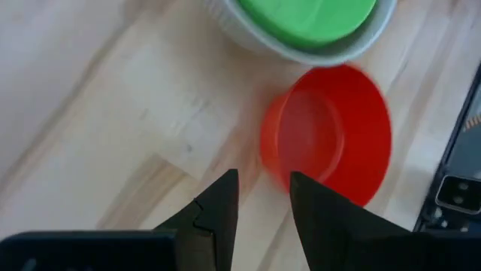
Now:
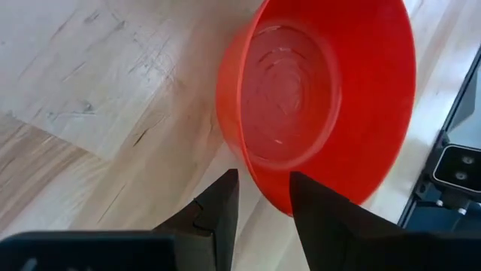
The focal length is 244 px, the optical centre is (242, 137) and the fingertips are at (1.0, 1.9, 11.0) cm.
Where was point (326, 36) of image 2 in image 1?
[332, 101]
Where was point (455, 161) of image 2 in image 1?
[453, 188]
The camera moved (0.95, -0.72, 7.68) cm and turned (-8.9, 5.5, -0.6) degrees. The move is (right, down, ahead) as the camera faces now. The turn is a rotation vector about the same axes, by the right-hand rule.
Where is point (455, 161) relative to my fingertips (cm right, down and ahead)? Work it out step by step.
In image 1: (453, 188)
Lens distortion: small
With the camera's turn undone = (453, 188) rotated by (8.9, -5.5, 0.6) degrees = (411, 149)
Disparity in x = 411 - 455 = -44 px
Pixels from centre = 411 - 242 = 169 px
Depth = (focal length · move right - pixels from centre · move ahead) / disparity = (244 · 0.95 - 169 · 7.68) / (-44) = (231.8 - 1297.92) / (-44) = -1066.12 / (-44) = 24.2 cm
Right of the camera ≈ 21.4 cm
Down from the camera ≈ 2.4 cm
Offset = (right, down, depth) - fingertips = (21.4, 2.4, 24.2) - (1.0, 1.9, 11.0) = (20.4, 0.5, 13.2) cm
Between the fingers? no
